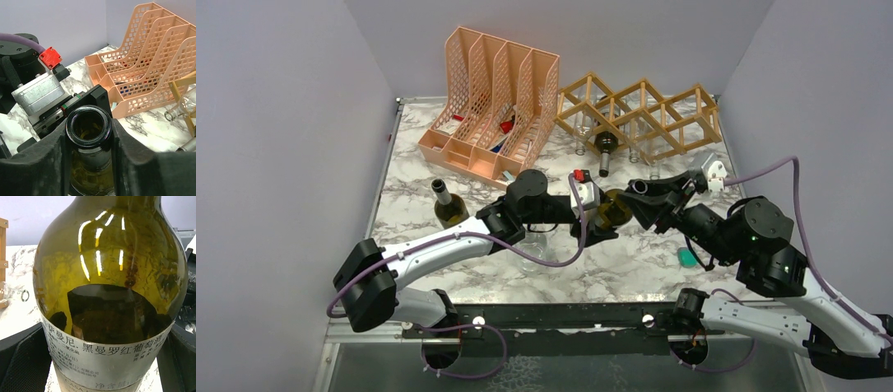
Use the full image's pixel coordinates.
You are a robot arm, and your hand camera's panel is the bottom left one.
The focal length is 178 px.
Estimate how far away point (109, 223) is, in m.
0.07
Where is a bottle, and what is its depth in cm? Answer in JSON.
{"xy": [110, 277], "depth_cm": 6.8}
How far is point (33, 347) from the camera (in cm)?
10.0
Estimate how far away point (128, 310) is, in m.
0.07
